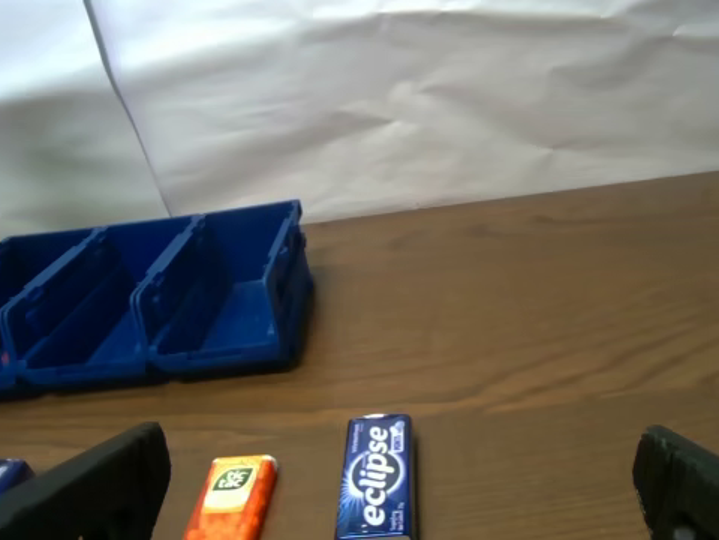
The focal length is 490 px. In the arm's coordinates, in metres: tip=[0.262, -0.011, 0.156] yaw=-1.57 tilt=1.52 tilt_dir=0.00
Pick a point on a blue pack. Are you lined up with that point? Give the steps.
Blue pack: pixel (376, 480)
Spot straight below the gripper: below the picture
Offset right in the picture ≈ -0.037 m
Offset up in the picture ≈ 0.099 m
Picture right, in the arm's axes = (cos(yaw), sin(yaw)) = (cos(-1.57), sin(-1.57)) = (0.001, -1.000)
Picture up, in the arm's axes = (-sin(yaw), cos(yaw)) = (1.000, 0.001)
Move = offset right * picture right + offset up * picture up = -0.037 * (0.001, -1.000) + 0.099 * (1.000, 0.001) = (0.099, 0.037) m
Goal = tip + move = (0.262, -0.011) + (0.099, 0.037) = (0.361, 0.026) m
Length of the move = sqrt(0.099^2 + 0.037^2) = 0.106 m
Lined up (within 0.02 m)? 0.106 >= 0.02, so no
